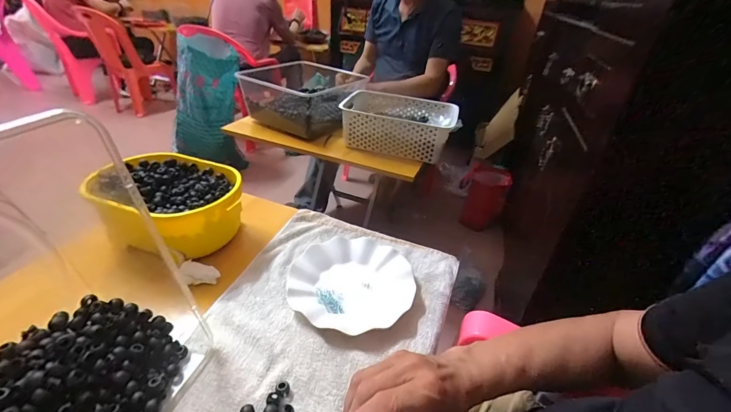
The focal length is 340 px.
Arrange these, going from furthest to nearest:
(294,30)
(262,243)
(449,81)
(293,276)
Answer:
1. (294,30)
2. (449,81)
3. (262,243)
4. (293,276)

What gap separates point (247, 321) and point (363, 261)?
0.196m

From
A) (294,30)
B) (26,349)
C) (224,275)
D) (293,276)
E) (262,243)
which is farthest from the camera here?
(294,30)

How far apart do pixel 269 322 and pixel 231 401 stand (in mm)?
103

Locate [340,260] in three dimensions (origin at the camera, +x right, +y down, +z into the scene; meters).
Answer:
(-0.042, 0.090, 0.553)

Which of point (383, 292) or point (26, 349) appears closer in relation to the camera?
point (26, 349)

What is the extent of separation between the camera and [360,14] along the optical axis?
1.808 meters

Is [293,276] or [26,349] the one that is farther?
[293,276]

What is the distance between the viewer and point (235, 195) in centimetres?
53.7

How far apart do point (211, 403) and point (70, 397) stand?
0.125m

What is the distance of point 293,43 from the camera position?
2.068m

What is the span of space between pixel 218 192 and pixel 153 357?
26.6cm

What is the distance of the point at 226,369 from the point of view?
400 millimetres

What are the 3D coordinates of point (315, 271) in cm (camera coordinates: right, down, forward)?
(-7.8, 10.1, 52.3)

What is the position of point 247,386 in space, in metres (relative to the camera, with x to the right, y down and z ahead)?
(-0.135, 0.205, 0.384)

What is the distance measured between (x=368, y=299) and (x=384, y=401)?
221 millimetres

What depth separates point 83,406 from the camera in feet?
1.031

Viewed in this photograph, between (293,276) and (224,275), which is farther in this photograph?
(224,275)

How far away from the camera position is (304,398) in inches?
14.84

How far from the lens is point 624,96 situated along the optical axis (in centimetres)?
62.8

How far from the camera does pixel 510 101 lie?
1.763 m

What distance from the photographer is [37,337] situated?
34.0cm

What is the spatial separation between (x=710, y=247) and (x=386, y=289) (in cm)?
51.0
